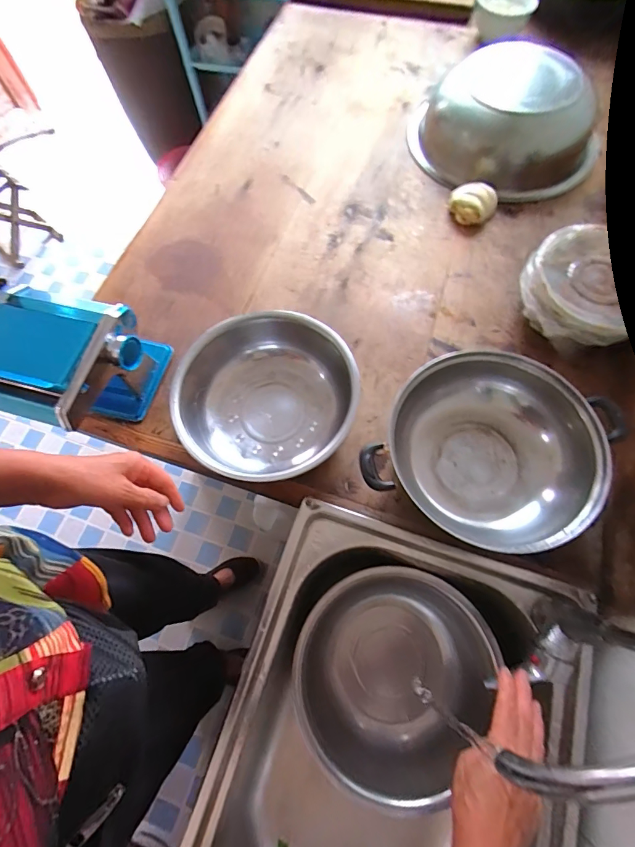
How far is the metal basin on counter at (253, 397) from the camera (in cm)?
55.0
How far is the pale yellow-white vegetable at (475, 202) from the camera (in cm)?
71.3
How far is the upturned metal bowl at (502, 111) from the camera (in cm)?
74.7
